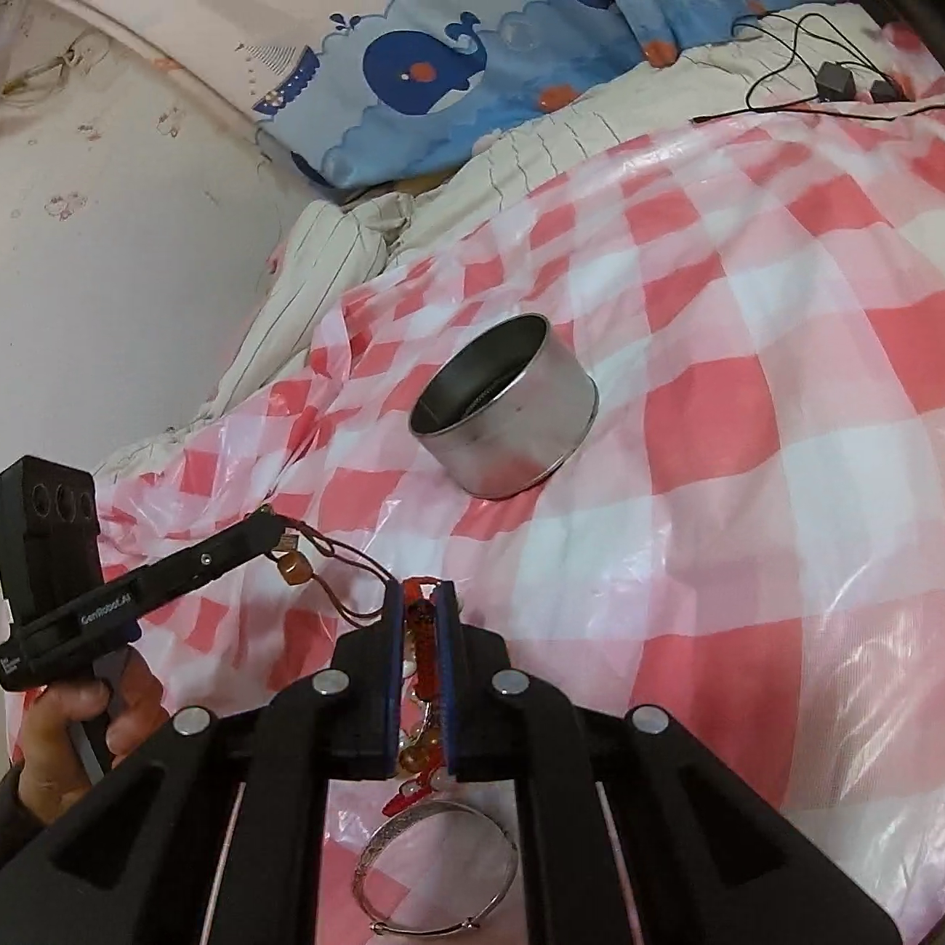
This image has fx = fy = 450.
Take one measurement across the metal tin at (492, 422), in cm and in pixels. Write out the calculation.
Actual size ≈ 8.8 cm
Opposite edges: (443, 465), (573, 354)
Apparent size = sqrt((573 - 443)^2 + (465 - 354)^2) = 171 px
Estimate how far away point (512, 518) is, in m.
0.215
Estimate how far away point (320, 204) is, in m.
0.783
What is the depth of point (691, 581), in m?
0.123
